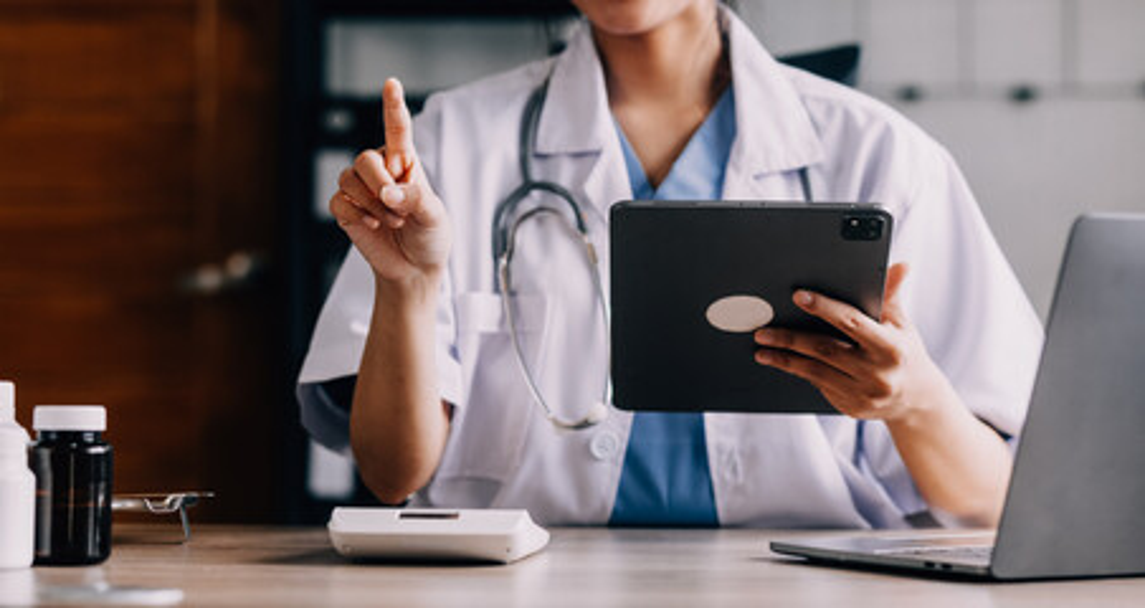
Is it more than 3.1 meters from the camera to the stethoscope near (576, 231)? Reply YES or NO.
NO
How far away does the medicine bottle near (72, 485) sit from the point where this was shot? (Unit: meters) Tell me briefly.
1.44 meters, roughly.
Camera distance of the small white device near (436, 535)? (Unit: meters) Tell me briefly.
That's 1.44 meters.
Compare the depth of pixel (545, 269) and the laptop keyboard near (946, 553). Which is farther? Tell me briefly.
Pixel (545, 269) is deeper.
